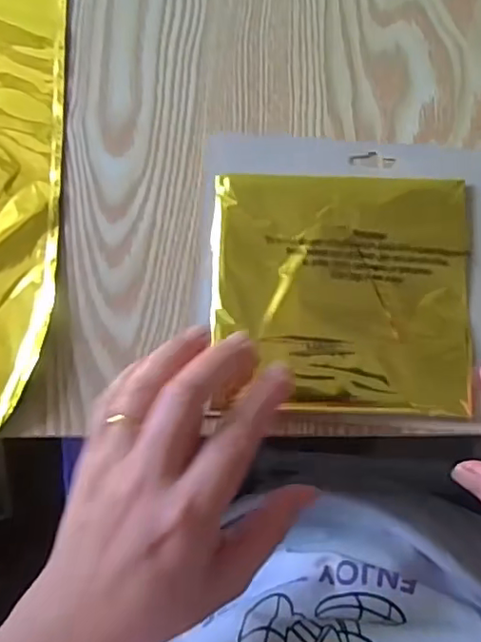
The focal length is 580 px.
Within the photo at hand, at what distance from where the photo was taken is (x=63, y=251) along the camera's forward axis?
343 millimetres

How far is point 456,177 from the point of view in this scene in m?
0.325

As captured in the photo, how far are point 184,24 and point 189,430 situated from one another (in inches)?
10.19

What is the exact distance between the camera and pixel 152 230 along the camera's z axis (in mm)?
340

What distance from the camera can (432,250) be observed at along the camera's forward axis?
316 millimetres

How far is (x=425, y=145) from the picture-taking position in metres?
0.335

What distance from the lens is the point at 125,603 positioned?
0.792 ft

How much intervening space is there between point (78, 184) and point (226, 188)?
89mm

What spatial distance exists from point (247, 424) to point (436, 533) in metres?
0.240

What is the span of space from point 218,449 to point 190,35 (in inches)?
10.21

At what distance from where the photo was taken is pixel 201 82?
0.355 meters

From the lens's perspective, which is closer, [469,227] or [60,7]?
[469,227]

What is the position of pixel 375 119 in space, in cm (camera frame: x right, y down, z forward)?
(8.2, -12.2, 33.9)

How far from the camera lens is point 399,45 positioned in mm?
347

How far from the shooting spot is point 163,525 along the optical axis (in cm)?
23.9

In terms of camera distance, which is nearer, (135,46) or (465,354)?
(465,354)

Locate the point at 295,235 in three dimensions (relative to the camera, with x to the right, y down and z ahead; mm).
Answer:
(31, -48, 321)

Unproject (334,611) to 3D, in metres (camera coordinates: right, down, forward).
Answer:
(0.053, 0.162, 0.326)

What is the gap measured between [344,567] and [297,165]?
0.786ft

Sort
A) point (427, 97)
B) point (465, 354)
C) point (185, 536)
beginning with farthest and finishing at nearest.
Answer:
point (427, 97) → point (465, 354) → point (185, 536)

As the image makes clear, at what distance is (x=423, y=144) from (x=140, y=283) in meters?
0.186

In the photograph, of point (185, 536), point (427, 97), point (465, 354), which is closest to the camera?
point (185, 536)

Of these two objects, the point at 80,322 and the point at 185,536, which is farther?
the point at 80,322
